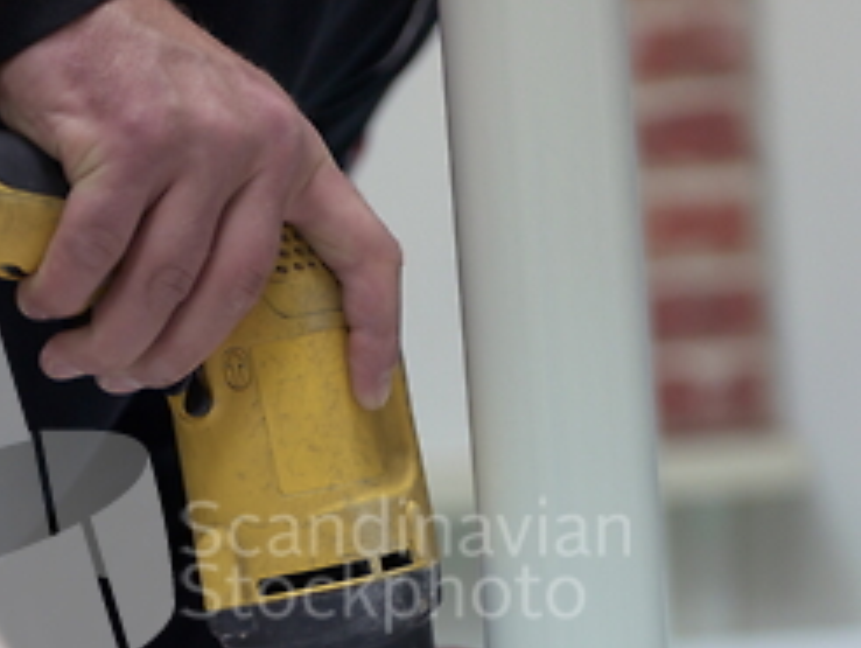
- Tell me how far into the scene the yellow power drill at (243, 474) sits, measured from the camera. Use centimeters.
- 84.3 centimeters
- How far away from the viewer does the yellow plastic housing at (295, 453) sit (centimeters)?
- 83.8 centimeters
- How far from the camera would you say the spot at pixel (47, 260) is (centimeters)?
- 79.2 centimeters
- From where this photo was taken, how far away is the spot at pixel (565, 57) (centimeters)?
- 78.0 centimeters
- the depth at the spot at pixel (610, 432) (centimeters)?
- 79.2 centimeters
